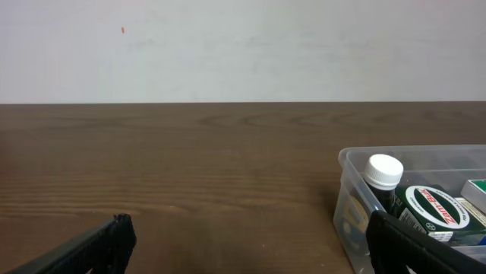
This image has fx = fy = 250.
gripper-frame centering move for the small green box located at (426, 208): 18.3 cm right; 9.9 cm down.
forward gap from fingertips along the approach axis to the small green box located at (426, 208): 11.9 cm.
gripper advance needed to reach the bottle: 11.5 cm.
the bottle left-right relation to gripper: Right.
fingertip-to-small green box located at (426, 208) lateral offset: 18.3 cm right.
